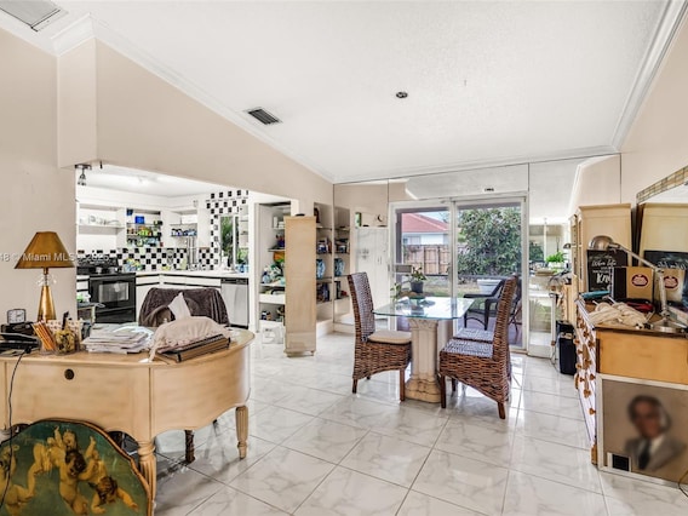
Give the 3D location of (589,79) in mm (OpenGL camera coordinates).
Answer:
(1839, 1339, -2663)

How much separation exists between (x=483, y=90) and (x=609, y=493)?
9.22ft

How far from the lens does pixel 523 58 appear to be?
8.02ft

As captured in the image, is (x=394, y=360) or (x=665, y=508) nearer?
(x=665, y=508)

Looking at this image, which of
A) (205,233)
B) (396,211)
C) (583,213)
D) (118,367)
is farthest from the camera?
(205,233)

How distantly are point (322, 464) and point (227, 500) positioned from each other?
578mm

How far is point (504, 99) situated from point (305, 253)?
278 cm

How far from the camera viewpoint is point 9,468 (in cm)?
170

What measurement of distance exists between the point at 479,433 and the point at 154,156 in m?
3.28

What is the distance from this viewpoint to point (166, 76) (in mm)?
2906

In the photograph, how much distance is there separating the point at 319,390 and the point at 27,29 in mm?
3710

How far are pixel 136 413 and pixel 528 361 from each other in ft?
13.4

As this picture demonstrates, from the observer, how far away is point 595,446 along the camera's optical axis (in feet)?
7.03

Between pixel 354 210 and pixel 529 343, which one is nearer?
pixel 529 343

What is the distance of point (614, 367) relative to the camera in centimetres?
206

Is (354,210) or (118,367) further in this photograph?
(354,210)

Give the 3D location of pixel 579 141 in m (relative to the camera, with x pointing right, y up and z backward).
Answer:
(2.53, 1.25, -3.81)

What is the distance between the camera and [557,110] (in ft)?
10.4

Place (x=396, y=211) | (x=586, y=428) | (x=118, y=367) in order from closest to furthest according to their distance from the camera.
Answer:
(x=118, y=367)
(x=586, y=428)
(x=396, y=211)

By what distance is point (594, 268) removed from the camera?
3.09 meters

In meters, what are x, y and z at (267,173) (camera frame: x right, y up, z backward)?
(-0.91, 1.00, -4.20)

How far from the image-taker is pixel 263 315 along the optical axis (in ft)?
18.1

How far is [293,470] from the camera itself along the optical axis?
83.1 inches
